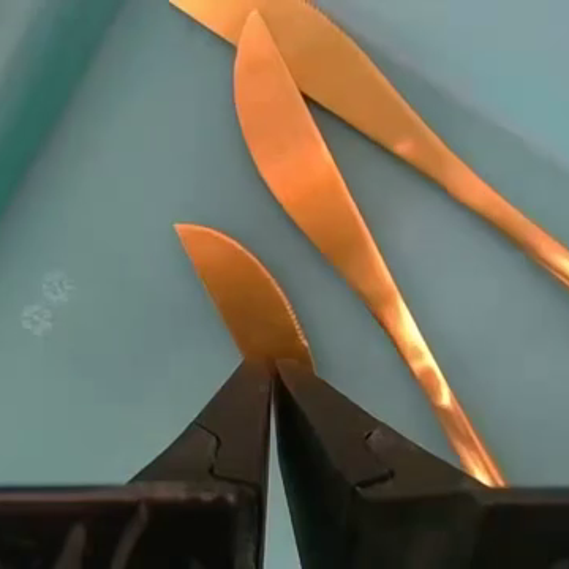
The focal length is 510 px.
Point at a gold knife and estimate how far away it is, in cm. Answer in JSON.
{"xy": [244, 293], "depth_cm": 11.4}
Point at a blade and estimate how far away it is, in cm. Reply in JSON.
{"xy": [266, 346], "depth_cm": 11.4}
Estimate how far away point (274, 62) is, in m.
0.107
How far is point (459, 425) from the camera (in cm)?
11.0
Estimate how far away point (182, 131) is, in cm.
11.3
